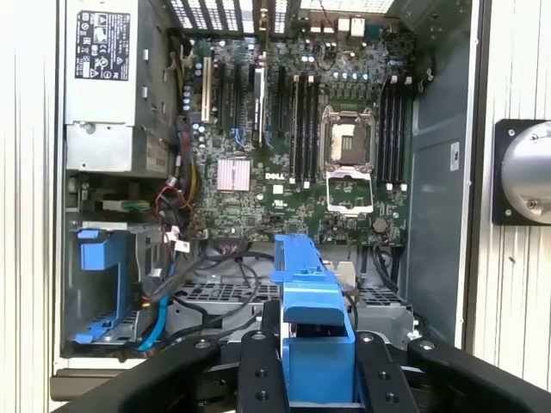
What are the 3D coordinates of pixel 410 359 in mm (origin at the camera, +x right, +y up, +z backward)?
(45, -49, -112)

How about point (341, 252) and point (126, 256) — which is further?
point (341, 252)

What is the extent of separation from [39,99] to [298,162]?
39.0 cm

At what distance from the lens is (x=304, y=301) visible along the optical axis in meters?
0.11

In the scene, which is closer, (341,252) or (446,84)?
(446,84)

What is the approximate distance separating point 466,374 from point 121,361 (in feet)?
1.06

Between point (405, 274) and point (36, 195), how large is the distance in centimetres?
55.7

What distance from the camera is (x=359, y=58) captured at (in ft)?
1.58

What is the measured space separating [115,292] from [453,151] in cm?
44.8

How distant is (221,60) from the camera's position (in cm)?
47.6

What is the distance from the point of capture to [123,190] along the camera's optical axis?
425 mm

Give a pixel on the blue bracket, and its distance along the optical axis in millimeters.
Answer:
(314,326), 112 millimeters

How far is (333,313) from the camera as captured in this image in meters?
0.11

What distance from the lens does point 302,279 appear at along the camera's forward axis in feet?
0.44

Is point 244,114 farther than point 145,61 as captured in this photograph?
Yes

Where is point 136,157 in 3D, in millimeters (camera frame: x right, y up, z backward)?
(-140, 55, -342)

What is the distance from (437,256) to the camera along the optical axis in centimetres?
40.1

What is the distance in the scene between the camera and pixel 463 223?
347 millimetres

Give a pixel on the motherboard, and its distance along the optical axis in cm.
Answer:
[301, 146], 48.2 cm
